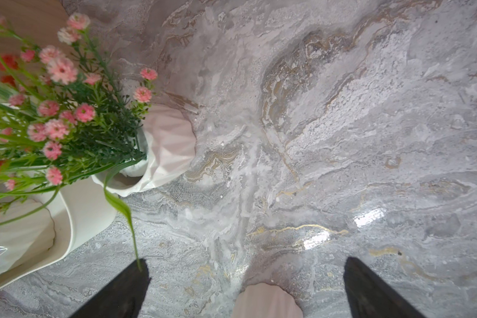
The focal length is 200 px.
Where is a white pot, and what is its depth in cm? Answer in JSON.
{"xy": [268, 315], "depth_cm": 21.8}
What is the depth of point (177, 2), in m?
0.241
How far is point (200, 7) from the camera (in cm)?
23.5
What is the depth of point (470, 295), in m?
0.207
